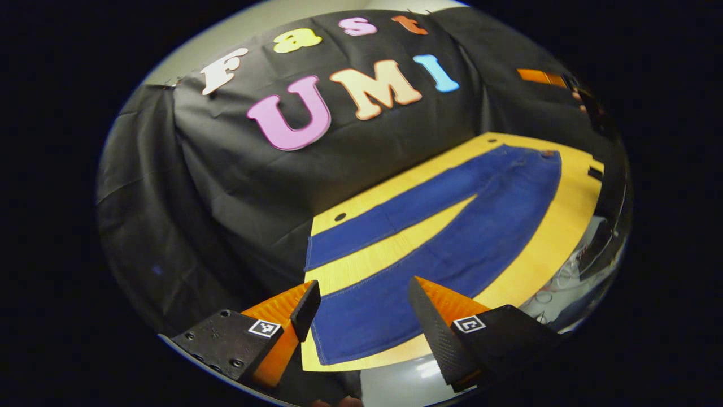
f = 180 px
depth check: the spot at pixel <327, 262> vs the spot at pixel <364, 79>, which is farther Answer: spot at pixel <364, 79>
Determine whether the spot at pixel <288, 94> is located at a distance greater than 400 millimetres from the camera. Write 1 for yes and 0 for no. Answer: 1
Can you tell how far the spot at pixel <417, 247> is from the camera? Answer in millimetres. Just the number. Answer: 385
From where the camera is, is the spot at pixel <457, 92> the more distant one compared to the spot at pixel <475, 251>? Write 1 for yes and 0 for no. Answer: 1
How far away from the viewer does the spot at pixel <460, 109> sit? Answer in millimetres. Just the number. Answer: 721
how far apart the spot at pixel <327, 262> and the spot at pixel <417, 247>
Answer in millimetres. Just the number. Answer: 252
